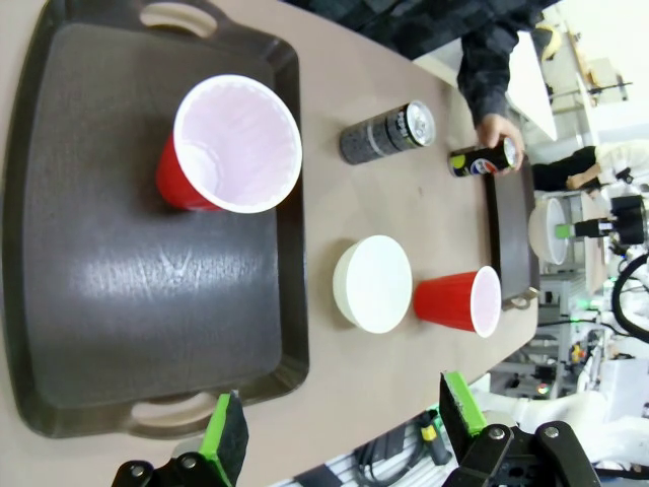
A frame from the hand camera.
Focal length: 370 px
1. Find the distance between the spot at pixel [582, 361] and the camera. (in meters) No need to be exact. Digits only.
2.01
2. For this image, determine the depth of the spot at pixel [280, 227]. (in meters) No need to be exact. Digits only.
0.41
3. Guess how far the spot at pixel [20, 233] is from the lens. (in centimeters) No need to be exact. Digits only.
23
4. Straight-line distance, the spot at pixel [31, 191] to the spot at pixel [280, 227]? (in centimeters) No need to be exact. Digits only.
26
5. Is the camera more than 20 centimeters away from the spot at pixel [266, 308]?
Yes.
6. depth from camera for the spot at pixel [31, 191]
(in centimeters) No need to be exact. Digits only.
24
